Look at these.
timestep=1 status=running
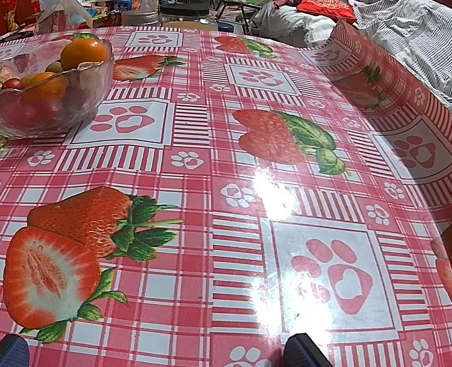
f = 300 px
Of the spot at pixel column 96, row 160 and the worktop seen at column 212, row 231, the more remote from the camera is the spot at pixel column 96, row 160.
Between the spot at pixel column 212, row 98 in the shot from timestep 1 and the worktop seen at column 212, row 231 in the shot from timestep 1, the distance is 15 cm.
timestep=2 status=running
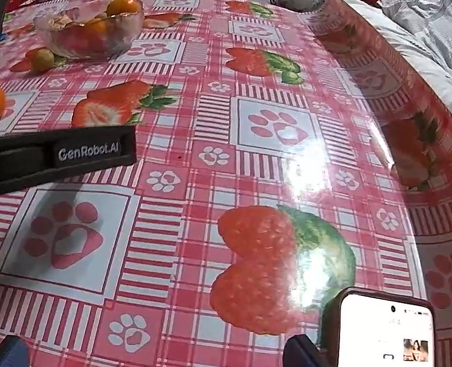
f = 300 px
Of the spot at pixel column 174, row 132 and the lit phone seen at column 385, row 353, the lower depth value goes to the lit phone seen at column 385, row 353.
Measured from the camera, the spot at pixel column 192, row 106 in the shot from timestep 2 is 24 cm away.
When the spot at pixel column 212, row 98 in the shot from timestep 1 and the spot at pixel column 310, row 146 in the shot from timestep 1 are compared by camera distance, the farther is the spot at pixel column 212, row 98 in the shot from timestep 1.
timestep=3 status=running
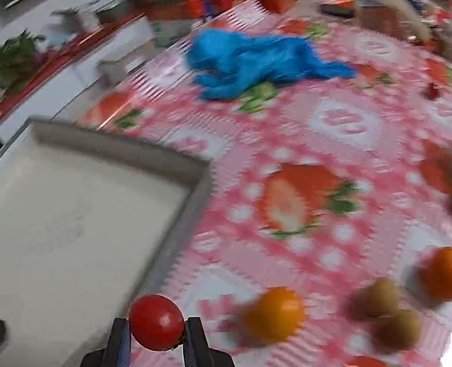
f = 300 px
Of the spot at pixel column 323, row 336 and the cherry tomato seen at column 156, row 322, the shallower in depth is the cherry tomato seen at column 156, row 322.
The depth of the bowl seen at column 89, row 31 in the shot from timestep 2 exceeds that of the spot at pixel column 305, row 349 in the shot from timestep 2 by 16 cm.
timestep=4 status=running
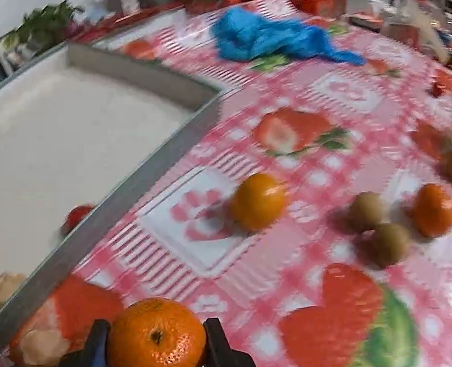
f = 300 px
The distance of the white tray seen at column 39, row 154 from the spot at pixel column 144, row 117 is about 10 cm.
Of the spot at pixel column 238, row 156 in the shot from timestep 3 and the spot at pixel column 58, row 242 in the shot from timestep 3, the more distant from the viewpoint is the spot at pixel column 238, row 156 in the shot from timestep 3.
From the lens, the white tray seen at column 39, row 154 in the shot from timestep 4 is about 23 cm away.
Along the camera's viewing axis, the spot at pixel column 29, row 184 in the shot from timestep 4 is 21 cm out.
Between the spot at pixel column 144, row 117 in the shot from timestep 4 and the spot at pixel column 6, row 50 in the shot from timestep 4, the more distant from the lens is the spot at pixel column 6, row 50 in the shot from timestep 4.
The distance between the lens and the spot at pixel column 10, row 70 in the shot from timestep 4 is 111 cm.
